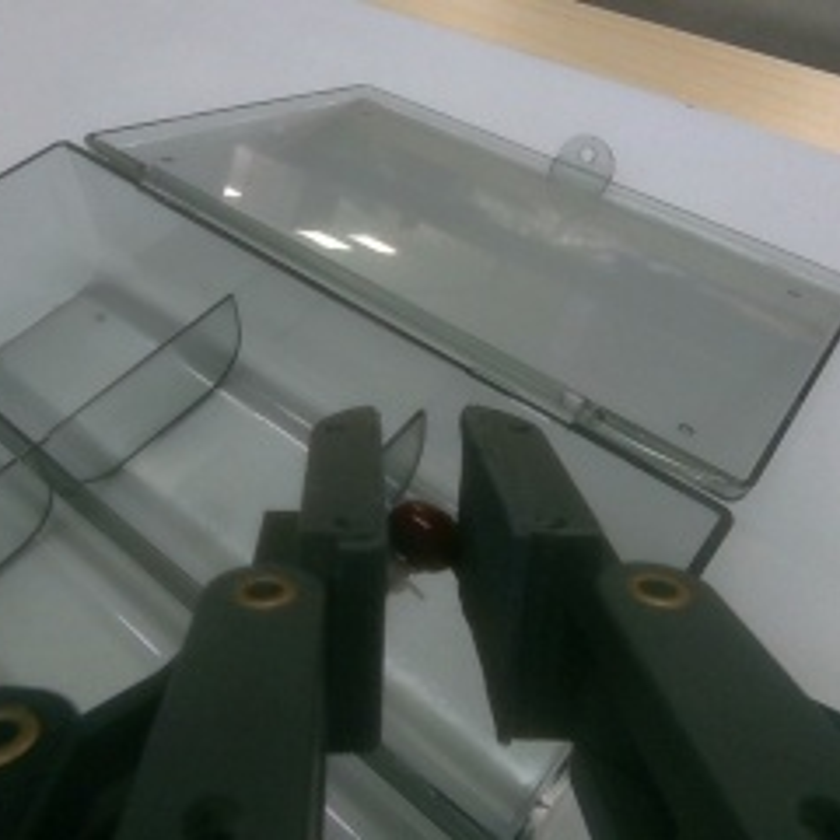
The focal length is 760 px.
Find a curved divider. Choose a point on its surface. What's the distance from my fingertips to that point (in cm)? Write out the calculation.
Where the fingertips would meet: pixel (411, 478), depth ≈ 11.2 cm
Curved divider: pixel (138, 376), depth ≈ 17.7 cm
Ahead = object depth − fingertip depth = 17.7 − 11.2 = 6.5 cm
Right of the fingertips ≈ -5.8 cm
Down from the fingertips ≈ -1.9 cm
Distance = √(ahead² + right² + down²) = √(6.5² + (-5.8)² + (-1.9)²) = 8.9 cm
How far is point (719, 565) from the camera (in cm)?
16.8
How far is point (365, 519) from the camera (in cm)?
7.7
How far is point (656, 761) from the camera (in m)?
0.06
